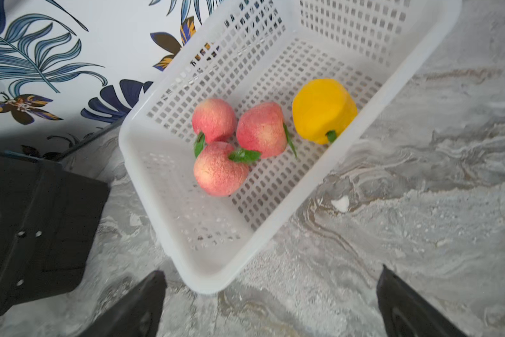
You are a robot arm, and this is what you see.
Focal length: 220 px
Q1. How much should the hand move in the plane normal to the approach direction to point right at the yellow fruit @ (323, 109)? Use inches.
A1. right: 2.1 in and up: 1.1 in

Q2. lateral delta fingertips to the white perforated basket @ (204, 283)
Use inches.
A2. left: 2.4 in

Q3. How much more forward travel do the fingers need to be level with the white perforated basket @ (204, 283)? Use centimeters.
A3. 6.0 cm

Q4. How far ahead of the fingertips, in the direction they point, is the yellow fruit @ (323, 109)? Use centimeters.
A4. 17.5 cm

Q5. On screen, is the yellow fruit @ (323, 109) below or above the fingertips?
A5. above

